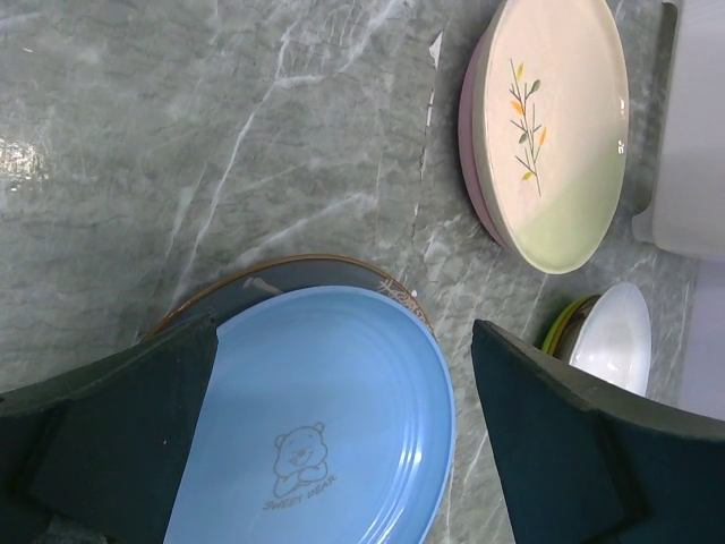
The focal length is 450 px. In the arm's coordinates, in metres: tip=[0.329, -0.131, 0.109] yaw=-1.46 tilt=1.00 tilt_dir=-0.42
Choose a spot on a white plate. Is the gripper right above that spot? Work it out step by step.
White plate: at (613, 348)
Going straight down, the gripper lands at: (266, 307)
Error right in the picture ≈ 0.371 m
Error up in the picture ≈ -0.072 m
Picture right, in the arm's axes = (cos(yaw), sin(yaw)) = (cos(-1.46), sin(-1.46)) = (0.111, -0.994)
Picture up, in the arm's axes = (-sin(yaw), cos(yaw)) = (0.994, 0.111)
Move = error right × picture right + error up × picture up = 0.371 × (0.111, -0.994) + (-0.072) × (0.994, 0.111) = (-0.030, -0.377) m
New position = tip + move = (0.329, -0.131) + (-0.030, -0.377) = (0.299, -0.508) m
Distance to move = √((-0.030)² + (-0.377)²) = 0.378 m
Lined up (within 0.02 m)? 0.378 ≥ 0.02, so no
